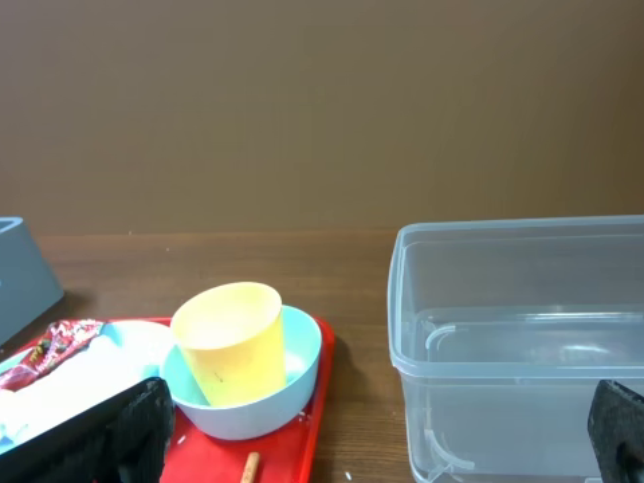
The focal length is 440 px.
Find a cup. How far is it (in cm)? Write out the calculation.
Location: (226, 324)
Edge pixels: (222, 286), (237, 404)
Span in the image = √((237 − 222)² + (404 − 286)²) = 119 px
Real span ≈ 8.7 cm
Depth = focal length × real span ÷ span in the image = 440 × 8.7 ÷ 119 = 32.2 cm
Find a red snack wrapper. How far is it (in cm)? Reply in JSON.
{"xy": [67, 336], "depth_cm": 40.1}
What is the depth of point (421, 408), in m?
0.244
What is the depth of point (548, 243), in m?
0.383
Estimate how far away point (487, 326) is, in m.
0.414
